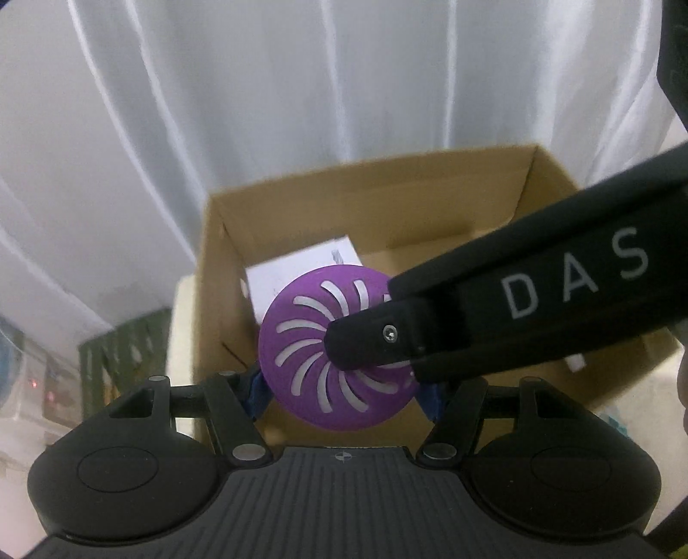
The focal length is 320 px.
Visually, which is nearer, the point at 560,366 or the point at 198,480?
the point at 198,480

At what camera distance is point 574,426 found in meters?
0.060

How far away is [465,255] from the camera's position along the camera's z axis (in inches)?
2.47

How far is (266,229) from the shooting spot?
0.273 m

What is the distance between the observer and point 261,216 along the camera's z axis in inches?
10.29

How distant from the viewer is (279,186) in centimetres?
24.2

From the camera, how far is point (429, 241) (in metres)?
0.328

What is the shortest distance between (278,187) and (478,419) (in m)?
0.222

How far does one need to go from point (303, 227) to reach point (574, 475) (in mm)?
268

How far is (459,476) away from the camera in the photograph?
2.13 inches

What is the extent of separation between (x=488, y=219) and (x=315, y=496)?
33.4 cm

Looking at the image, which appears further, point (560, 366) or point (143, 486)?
point (560, 366)

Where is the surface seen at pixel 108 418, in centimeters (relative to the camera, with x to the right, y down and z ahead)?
(-6.3, 3.4, 6.2)

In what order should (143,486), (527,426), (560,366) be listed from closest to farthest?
1. (143,486)
2. (527,426)
3. (560,366)

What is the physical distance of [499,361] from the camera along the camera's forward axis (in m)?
0.060

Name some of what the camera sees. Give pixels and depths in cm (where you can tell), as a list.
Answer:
- purple air-freshener can (310, 344): 11.9 cm
- open cardboard box (387, 194)
- green crate (125, 344)
- blue-green packet (615, 422)

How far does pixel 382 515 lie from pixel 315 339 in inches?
3.13

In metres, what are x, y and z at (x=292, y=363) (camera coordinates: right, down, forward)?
(-0.021, 0.028, 0.119)
